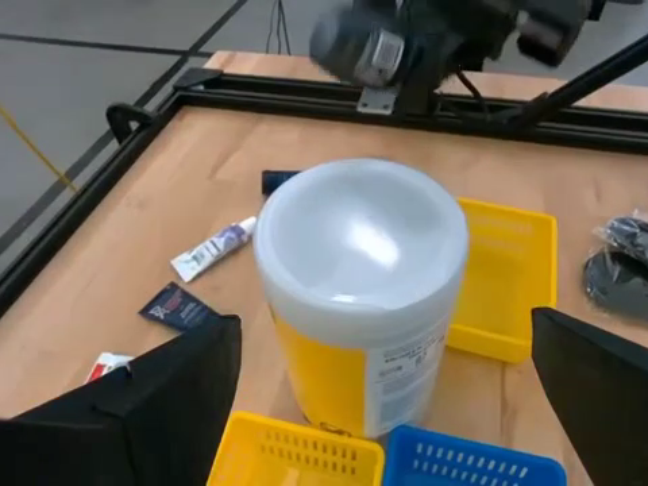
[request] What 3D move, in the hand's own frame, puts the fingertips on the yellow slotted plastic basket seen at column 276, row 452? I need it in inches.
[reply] The TCP reaches the yellow slotted plastic basket seen at column 276, row 452 after a tool-frame translation of 2.4in to the left, 8.1in down and 6.4in forward.
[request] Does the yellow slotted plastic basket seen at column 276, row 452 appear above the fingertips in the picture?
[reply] No.
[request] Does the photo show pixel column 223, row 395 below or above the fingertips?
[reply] In the photo, pixel column 223, row 395 is below the fingertips.
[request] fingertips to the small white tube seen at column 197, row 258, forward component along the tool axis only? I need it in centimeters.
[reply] The small white tube seen at column 197, row 258 is 33.7cm ahead.
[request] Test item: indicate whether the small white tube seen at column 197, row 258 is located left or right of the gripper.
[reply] From what I can see, left.
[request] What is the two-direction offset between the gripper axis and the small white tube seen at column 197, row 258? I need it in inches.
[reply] In the gripper's frame, pointing the fingers straight at the small white tube seen at column 197, row 258 calls for a shift of 6.6in to the left and 4.5in down.
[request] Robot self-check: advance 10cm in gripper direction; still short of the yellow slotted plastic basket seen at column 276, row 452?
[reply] yes
